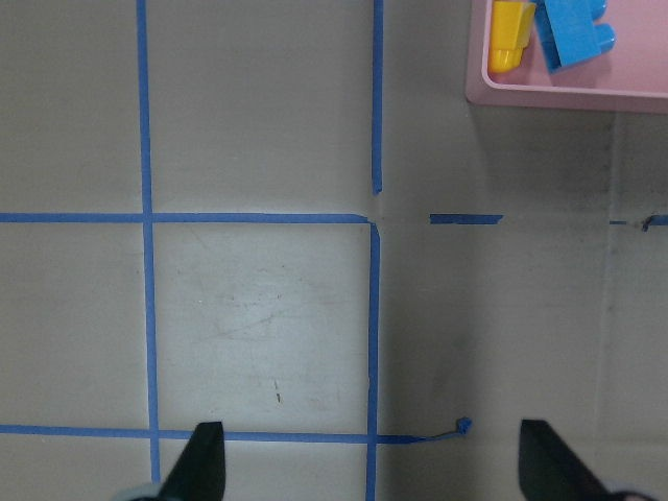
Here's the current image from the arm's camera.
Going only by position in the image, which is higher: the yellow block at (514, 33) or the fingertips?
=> the yellow block at (514, 33)
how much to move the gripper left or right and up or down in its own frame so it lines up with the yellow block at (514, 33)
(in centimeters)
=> right by 14.1 cm / up by 21.8 cm
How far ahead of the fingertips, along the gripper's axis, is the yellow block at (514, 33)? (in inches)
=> approximately 11.0 in
